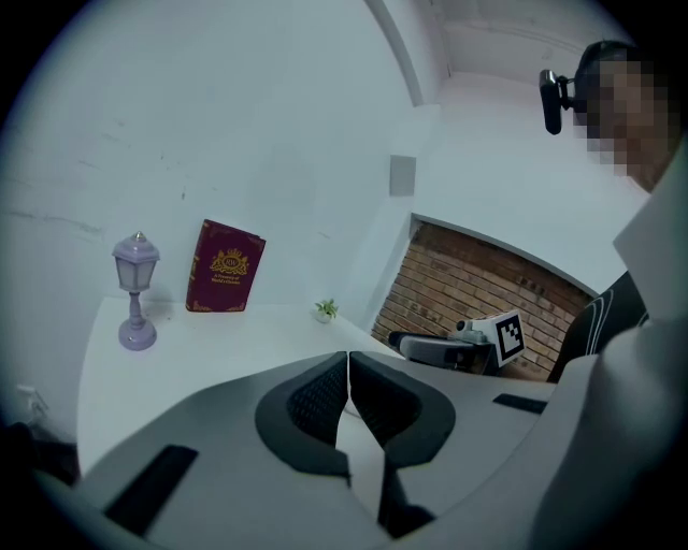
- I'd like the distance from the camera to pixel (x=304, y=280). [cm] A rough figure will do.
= 64
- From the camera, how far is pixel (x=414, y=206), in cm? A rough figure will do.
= 86
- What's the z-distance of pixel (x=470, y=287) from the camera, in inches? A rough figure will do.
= 31
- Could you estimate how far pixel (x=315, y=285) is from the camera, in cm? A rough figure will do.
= 70
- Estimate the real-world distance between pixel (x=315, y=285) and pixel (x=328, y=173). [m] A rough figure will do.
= 0.45
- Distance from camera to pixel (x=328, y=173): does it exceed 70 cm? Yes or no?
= no
